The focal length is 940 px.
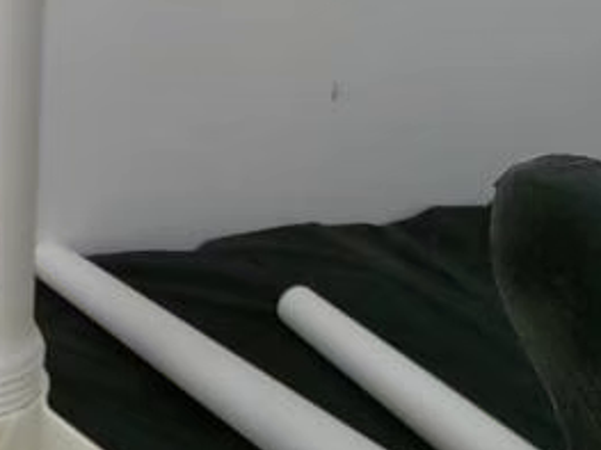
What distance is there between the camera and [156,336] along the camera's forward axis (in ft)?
1.550

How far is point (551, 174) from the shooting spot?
0.101 meters

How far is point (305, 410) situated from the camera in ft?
1.400

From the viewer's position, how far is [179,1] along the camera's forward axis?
0.505 m

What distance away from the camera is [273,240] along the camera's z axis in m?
0.645

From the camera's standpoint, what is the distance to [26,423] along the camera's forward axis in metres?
0.377

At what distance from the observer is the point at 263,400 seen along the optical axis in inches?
17.00

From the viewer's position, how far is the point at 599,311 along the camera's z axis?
84 mm

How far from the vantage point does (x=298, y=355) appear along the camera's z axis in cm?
55.4
